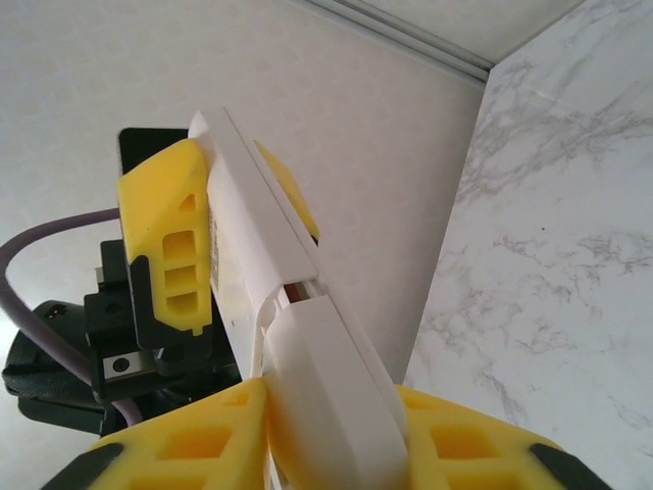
Tell me the distance from the viewpoint to the battery cover at (327, 399). [inches] 2.7
Tell me the distance from the viewpoint to the spot at pixel (317, 115). [inches] 27.3
Tell me the distance from the viewpoint to the spot at pixel (182, 346). [inches] 5.7
Tell me the distance from the viewpoint to the spot at pixel (446, 421). [inches] 2.8
Tell me the distance from the viewpoint to the spot at pixel (612, 279). [inches] 14.1
